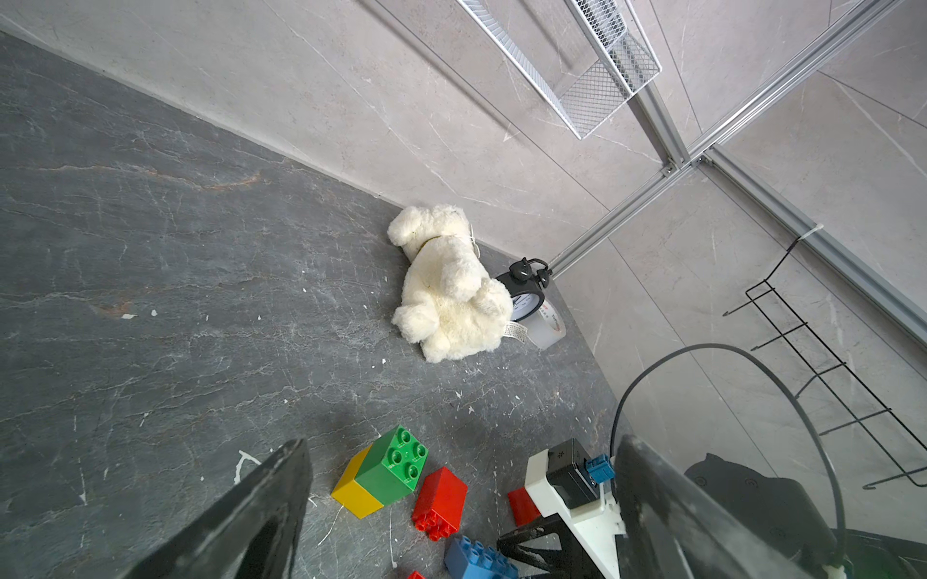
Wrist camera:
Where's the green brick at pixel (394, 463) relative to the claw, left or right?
Left
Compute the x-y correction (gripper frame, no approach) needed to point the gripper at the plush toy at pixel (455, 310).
0.009 m to the left, then 0.137 m down
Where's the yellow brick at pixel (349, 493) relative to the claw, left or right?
Left
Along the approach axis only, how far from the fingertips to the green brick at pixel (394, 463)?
0.086 m
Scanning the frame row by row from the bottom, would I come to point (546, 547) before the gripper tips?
Yes
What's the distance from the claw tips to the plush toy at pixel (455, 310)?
0.323 m
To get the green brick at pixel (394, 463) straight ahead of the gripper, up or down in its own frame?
Down
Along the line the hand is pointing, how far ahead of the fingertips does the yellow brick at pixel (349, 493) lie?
0.094 m
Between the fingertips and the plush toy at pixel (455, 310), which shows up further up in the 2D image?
The plush toy at pixel (455, 310)
